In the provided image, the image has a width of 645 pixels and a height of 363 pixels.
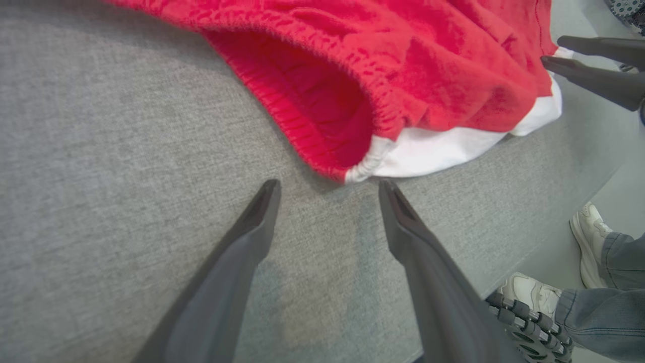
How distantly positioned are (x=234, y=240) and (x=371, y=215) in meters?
0.07

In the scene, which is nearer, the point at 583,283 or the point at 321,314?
the point at 321,314

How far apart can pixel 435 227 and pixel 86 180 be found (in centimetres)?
14.8

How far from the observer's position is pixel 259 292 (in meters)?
0.09

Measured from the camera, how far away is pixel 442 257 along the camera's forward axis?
71 mm

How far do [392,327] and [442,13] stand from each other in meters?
0.16

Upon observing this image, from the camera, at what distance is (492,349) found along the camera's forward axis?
5.0 centimetres

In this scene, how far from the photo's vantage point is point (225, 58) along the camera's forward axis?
99 mm

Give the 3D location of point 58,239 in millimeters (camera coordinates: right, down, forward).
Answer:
(-82, 21, 73)

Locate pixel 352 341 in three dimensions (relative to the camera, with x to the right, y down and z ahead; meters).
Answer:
(0.013, 0.072, 0.104)

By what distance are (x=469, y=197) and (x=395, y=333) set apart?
3.34 inches

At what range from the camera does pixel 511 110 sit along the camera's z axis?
118 mm

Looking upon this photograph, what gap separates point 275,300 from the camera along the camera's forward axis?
9.5cm

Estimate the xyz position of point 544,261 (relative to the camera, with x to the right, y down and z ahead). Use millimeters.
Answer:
(608, 240, 648)

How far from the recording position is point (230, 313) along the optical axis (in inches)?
2.51

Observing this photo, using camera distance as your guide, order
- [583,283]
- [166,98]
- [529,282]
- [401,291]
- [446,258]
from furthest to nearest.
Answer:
[583,283]
[529,282]
[401,291]
[166,98]
[446,258]

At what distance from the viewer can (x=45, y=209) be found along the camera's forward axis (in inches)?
2.88

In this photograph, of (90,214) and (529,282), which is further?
(529,282)

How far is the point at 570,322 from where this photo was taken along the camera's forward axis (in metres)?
0.47

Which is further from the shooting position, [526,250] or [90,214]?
[526,250]

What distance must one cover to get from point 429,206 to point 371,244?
40mm

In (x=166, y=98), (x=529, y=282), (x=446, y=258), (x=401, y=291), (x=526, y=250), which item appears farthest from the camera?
(x=529, y=282)
